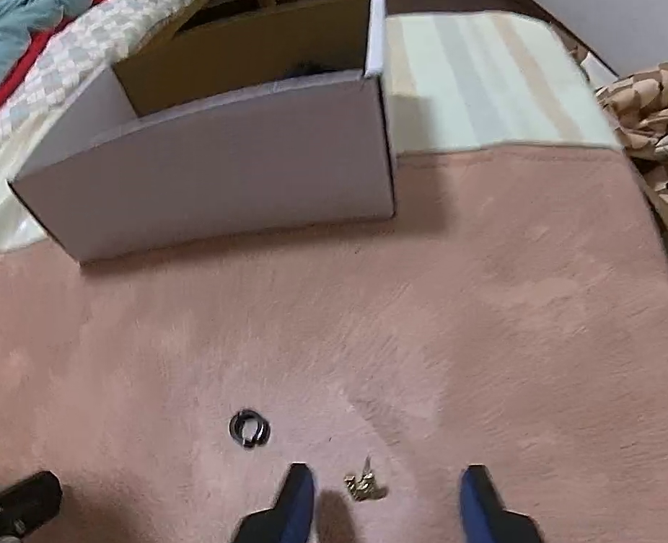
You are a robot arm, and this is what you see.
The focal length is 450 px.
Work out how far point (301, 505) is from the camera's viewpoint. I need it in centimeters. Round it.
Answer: 10 centimeters
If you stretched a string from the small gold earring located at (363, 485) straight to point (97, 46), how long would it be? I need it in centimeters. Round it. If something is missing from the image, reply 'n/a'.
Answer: 80 centimeters
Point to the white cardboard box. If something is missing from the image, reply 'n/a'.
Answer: (239, 190)
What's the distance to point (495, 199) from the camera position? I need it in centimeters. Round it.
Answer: 19 centimeters
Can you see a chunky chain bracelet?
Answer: No
